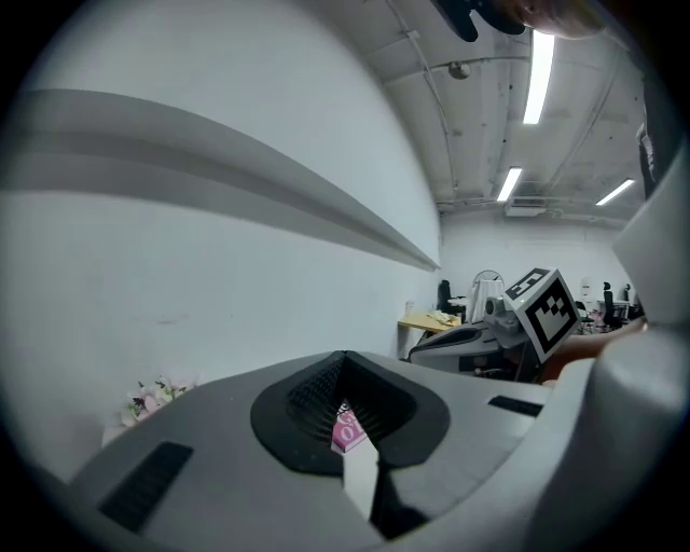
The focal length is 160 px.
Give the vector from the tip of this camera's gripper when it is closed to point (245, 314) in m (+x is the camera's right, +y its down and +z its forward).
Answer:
(-0.313, 0.070, 0.335)

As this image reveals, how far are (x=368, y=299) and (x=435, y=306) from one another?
3.15 m

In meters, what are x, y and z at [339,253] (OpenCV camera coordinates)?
(-0.028, -0.099, 0.788)

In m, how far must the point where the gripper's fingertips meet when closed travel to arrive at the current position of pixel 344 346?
0.82

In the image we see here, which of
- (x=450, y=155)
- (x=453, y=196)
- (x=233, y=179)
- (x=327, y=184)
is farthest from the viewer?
(x=453, y=196)

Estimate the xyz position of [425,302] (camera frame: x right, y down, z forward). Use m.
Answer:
(1.360, 0.480, 2.561)

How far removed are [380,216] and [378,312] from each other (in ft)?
2.30

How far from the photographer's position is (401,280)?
5.105ft

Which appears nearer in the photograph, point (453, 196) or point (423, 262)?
point (423, 262)

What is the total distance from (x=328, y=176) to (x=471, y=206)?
425.0 centimetres

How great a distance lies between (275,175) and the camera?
442 mm

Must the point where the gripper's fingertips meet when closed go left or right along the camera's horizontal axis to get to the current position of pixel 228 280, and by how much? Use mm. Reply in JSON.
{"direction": "left", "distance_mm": 340}

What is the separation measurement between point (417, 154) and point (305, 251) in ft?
7.37

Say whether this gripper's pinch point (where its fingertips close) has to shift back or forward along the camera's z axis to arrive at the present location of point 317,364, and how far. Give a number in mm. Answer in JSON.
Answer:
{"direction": "back", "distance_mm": 21}

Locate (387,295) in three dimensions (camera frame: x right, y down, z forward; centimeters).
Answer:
(35.0, 17.9, 129.7)

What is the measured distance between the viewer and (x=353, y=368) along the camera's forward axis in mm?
94

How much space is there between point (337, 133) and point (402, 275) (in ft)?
4.44

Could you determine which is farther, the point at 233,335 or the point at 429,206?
the point at 429,206

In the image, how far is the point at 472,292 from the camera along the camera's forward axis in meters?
1.87

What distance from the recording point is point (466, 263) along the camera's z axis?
11.066 feet

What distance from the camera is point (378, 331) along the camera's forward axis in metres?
1.20

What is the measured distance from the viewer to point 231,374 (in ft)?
1.29

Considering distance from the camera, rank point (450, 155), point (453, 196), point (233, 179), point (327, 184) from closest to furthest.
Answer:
point (233, 179), point (327, 184), point (450, 155), point (453, 196)

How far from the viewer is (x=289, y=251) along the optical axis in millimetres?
567

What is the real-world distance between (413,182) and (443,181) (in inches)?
72.36

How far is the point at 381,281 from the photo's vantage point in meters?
1.18

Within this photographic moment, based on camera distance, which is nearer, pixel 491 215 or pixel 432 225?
pixel 432 225
